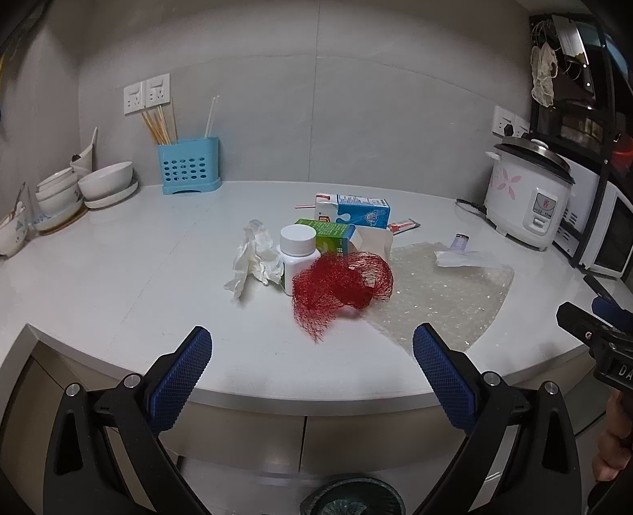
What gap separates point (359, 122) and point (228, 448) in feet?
2.560

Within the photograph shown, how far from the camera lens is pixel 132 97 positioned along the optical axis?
44.9 centimetres

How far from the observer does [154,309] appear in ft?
0.762

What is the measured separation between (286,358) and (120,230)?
430 mm

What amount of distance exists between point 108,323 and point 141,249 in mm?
163

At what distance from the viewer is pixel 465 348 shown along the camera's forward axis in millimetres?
214

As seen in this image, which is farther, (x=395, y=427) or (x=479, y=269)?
(x=479, y=269)

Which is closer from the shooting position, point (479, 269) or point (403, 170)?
point (479, 269)

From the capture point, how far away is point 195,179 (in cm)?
53.6

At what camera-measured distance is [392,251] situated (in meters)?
0.364

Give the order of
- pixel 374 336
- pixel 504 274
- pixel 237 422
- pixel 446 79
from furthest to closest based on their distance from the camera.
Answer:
pixel 446 79
pixel 504 274
pixel 237 422
pixel 374 336

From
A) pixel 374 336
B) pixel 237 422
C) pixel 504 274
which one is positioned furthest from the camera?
pixel 504 274

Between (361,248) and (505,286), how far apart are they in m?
0.246

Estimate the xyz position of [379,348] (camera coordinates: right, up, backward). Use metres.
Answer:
(0.059, -0.085, -0.217)

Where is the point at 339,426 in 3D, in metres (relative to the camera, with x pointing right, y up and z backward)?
(0.029, -0.205, -0.253)

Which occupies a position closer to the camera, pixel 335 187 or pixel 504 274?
pixel 504 274

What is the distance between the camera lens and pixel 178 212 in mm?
448

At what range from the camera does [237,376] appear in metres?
0.182

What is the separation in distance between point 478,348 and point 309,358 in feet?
0.592

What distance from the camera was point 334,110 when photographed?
52.8 cm

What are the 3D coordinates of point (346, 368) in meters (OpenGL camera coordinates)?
(0.026, -0.095, -0.199)

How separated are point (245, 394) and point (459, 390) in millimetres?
162

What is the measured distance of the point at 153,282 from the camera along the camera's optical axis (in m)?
0.269
